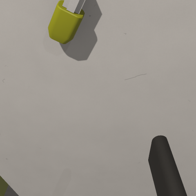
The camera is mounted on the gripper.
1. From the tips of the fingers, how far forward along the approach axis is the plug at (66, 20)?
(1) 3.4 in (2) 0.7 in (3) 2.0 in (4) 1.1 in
(1) 3.4 in
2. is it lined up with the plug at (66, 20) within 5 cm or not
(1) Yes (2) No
(1) Yes
